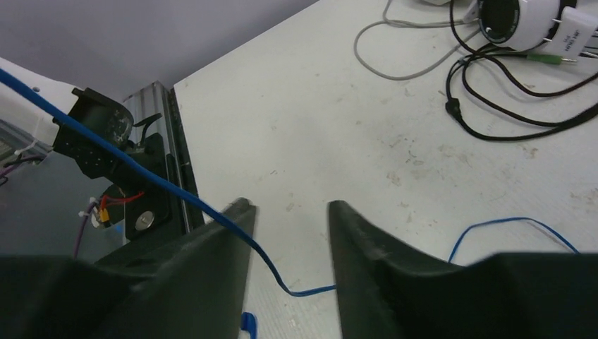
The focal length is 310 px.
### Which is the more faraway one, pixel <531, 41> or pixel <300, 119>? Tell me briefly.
It's pixel <300, 119>.

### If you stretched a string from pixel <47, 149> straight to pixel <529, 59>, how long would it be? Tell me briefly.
My estimate is 88.0 centimeters.

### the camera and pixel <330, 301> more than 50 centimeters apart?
no

